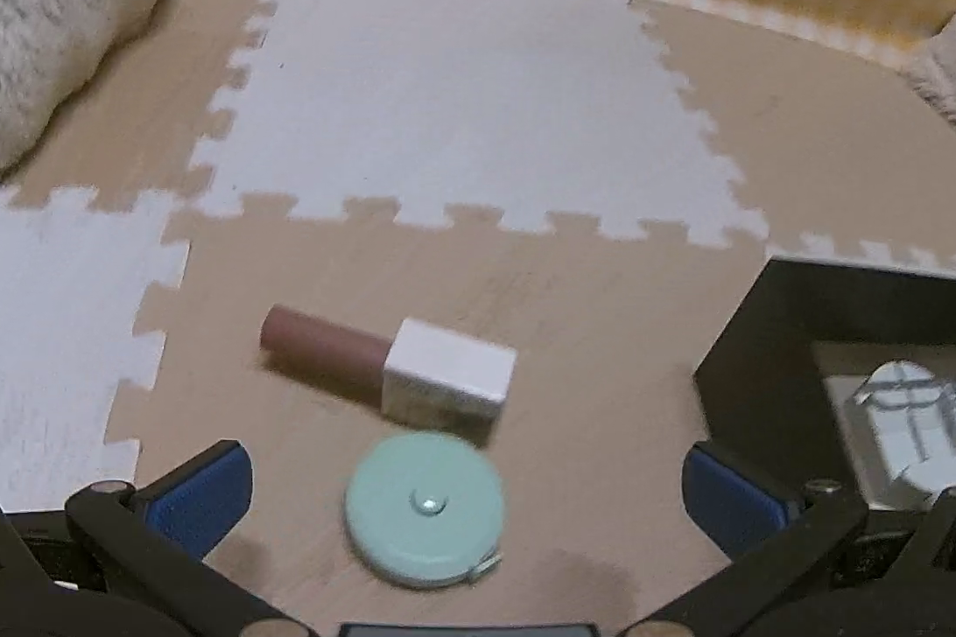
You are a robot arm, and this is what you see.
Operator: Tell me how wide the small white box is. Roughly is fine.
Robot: About 4 centimeters
